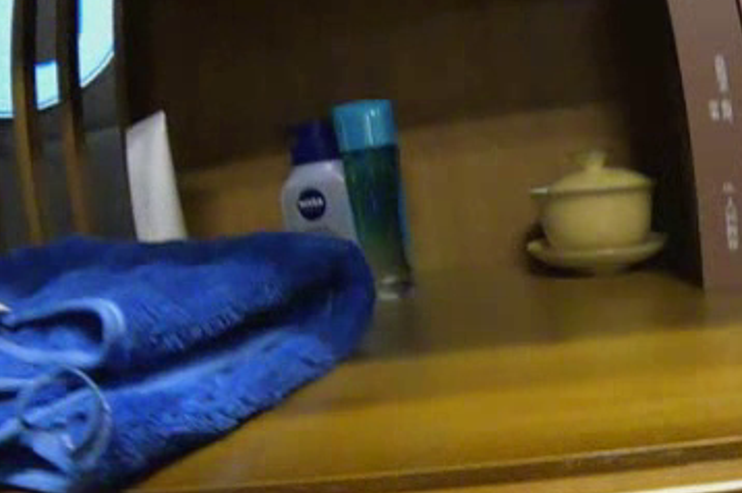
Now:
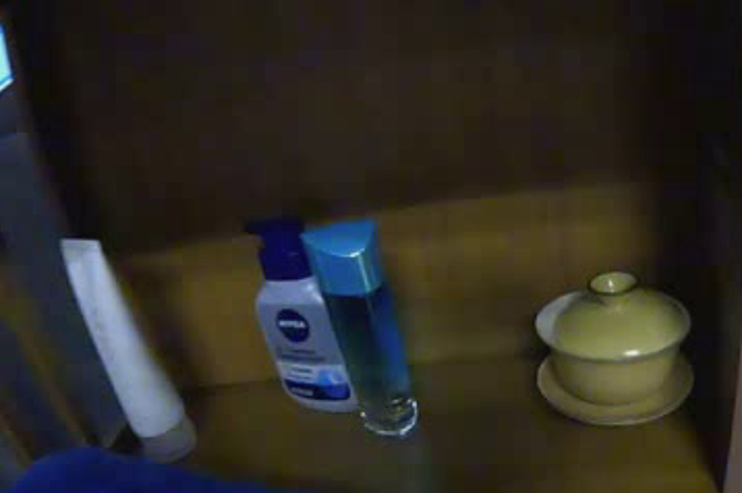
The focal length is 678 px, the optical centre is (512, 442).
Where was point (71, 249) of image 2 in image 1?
[135, 133]
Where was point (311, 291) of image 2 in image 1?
[332, 168]
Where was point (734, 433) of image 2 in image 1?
[701, 225]
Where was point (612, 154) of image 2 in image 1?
[585, 83]
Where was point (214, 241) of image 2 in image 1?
[254, 161]
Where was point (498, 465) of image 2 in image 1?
[489, 297]
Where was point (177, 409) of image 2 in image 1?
hidden
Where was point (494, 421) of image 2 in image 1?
[487, 284]
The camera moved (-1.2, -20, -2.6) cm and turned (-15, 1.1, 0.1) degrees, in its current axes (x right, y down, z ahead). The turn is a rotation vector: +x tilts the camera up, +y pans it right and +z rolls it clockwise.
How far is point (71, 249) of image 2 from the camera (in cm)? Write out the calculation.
Same point in image 1: (135, 133)
Lens distortion: too large to triangulate
Estimated depth ≈ 30.7 cm
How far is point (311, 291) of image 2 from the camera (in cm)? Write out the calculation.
Same point in image 1: (332, 168)
Lens distortion: too large to triangulate
Estimated depth ≈ 35.0 cm
